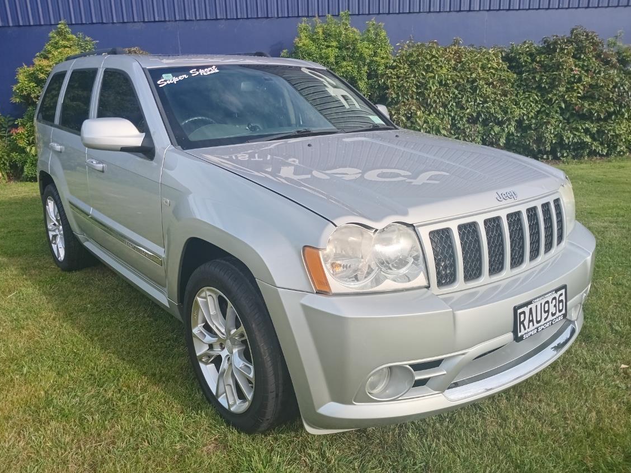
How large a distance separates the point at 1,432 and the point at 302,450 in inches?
54.4

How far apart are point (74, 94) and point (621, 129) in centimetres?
895

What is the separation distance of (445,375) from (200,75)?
226 cm

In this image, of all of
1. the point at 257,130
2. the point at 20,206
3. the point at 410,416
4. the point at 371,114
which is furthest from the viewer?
the point at 20,206

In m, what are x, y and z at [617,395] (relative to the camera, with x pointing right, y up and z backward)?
(1.45, -0.77, -2.69)

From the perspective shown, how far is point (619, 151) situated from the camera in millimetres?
9896

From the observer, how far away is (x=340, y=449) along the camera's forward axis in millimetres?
2353

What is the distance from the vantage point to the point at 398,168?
2.56 meters

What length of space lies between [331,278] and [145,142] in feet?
4.96

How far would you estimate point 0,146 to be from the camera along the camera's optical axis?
9.38 m

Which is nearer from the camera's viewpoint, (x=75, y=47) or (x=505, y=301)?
(x=505, y=301)

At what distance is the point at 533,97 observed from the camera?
30.9ft

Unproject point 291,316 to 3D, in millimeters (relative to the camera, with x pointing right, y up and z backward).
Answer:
(-89, -290, -1998)

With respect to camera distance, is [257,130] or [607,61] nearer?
[257,130]

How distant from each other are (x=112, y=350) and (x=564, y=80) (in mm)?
8695

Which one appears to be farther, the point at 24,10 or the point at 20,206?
the point at 24,10

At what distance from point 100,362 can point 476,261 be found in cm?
217

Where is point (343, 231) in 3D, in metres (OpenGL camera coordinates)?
(0.10, 0.02, -2.01)

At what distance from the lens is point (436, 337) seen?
1949 mm

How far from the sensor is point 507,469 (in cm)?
221

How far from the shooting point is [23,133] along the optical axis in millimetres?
8986

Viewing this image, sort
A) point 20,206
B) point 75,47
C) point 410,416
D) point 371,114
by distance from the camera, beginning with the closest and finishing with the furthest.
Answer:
point 410,416, point 371,114, point 20,206, point 75,47

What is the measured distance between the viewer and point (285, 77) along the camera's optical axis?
3.63 metres
